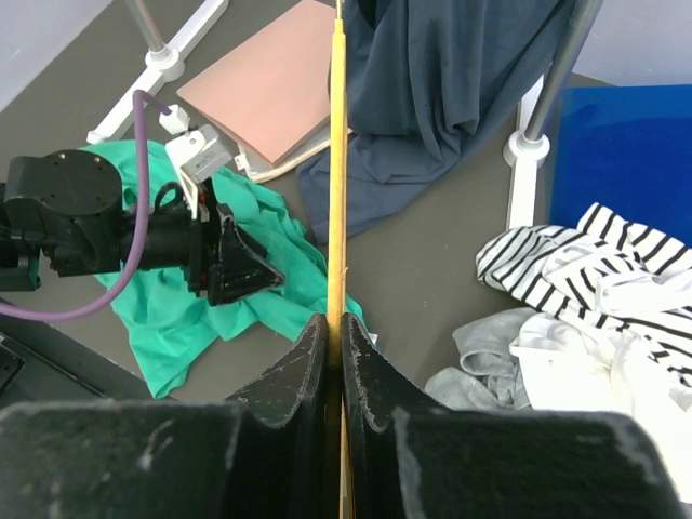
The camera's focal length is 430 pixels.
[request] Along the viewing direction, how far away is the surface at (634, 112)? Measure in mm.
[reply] 564
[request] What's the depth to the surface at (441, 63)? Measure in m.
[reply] 0.403
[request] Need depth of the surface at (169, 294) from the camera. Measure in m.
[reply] 0.493
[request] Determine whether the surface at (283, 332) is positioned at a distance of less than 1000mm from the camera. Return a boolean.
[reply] True
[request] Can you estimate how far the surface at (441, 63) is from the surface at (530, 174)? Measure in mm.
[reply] 249
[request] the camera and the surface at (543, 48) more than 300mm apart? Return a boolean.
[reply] True
